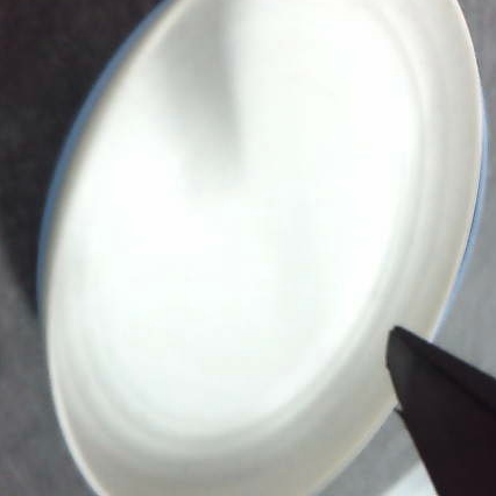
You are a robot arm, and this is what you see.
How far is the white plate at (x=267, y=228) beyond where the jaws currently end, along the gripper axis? ~8 cm.
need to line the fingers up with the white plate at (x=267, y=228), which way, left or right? Right.
